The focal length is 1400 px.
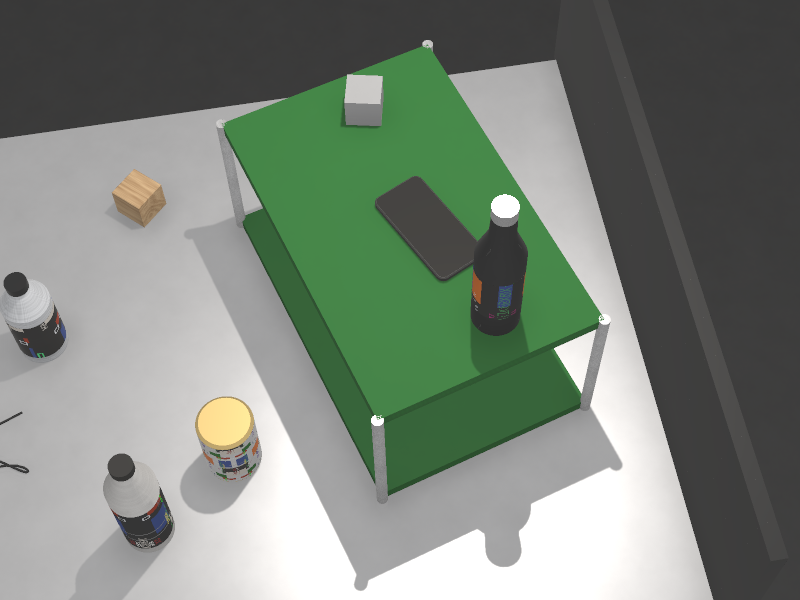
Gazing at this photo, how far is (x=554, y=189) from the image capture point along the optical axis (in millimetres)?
2053

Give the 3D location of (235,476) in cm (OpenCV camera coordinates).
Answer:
(-21.3, 22.9, 180.9)

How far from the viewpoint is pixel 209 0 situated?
329.3 cm

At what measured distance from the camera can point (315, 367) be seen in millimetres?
1908

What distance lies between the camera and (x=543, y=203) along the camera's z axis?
80.35 inches

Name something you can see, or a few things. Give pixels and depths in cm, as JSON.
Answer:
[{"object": "phone", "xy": [428, 227], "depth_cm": 172.9}, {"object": "bottle", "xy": [499, 271], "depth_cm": 153.7}]

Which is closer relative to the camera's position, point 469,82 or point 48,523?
point 48,523

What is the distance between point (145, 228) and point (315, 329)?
311mm

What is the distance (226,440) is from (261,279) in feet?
1.05

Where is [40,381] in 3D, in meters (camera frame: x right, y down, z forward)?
(-0.491, 0.111, 1.905)

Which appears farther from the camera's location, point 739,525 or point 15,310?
point 15,310

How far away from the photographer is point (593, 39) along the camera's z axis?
1914 millimetres

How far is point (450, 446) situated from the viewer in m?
1.83

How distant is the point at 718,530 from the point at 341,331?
0.51 meters

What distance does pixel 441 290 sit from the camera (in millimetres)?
1693

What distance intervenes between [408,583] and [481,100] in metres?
0.77

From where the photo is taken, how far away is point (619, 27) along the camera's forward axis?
127.38 inches

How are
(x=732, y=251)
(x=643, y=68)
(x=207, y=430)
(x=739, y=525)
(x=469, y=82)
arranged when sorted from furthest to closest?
(x=643, y=68), (x=732, y=251), (x=469, y=82), (x=207, y=430), (x=739, y=525)
